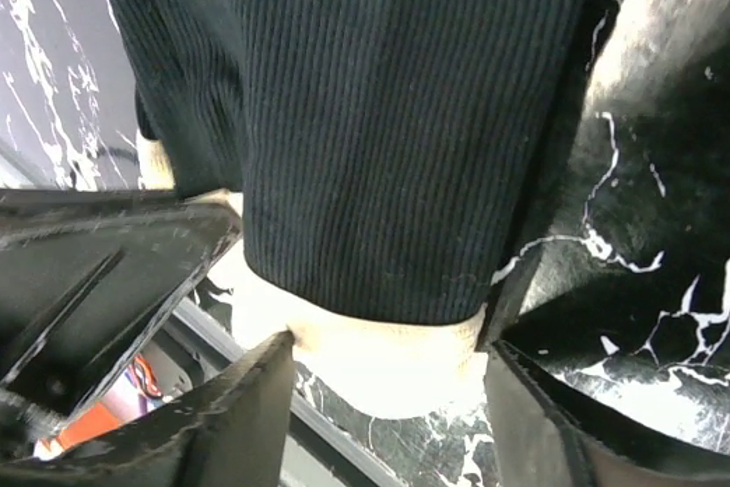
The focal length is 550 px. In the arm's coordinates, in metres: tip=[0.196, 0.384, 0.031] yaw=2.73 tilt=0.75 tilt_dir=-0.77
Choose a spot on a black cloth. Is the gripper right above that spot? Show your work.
Black cloth: pixel (355, 83)
Where the gripper would land: (385, 350)
Error right in the picture ≈ -0.005 m
Error up in the picture ≈ 0.071 m
Picture right, in the arm's axes = (cos(yaw), sin(yaw)) = (cos(2.73), sin(2.73)) = (-0.916, 0.400)
Picture up, in the arm's axes = (-sin(yaw), cos(yaw)) = (-0.400, -0.916)
Move = error right × picture right + error up × picture up = -0.005 × (-0.916, 0.400) + 0.071 × (-0.400, -0.916) = (-0.024, -0.067) m
Target = tip + move = (0.196, 0.384) + (-0.024, -0.067) = (0.172, 0.317) m
Distance to move = √((-0.024)² + (-0.067)²) = 0.071 m
Lined up (within 0.02 m)? 0.071 ≥ 0.02, so no
